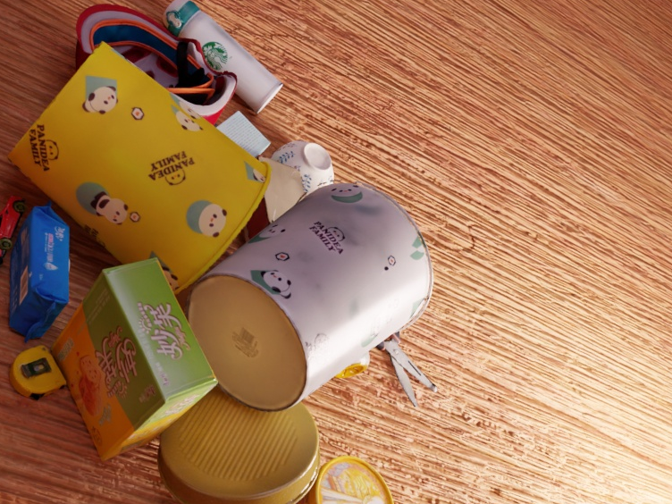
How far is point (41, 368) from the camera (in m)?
0.942
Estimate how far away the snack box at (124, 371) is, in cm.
91.8
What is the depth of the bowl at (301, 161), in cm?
136.2
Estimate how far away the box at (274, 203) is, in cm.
124.1
